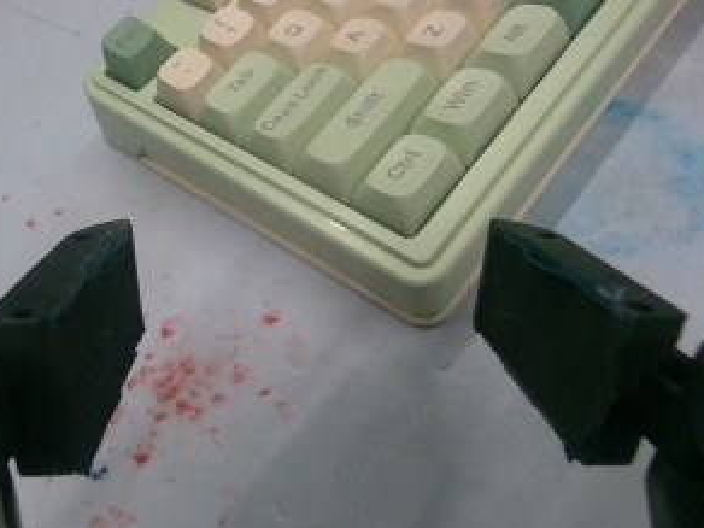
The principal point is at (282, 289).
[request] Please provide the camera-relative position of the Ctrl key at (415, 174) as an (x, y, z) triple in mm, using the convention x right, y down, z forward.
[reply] [30, -26, 119]
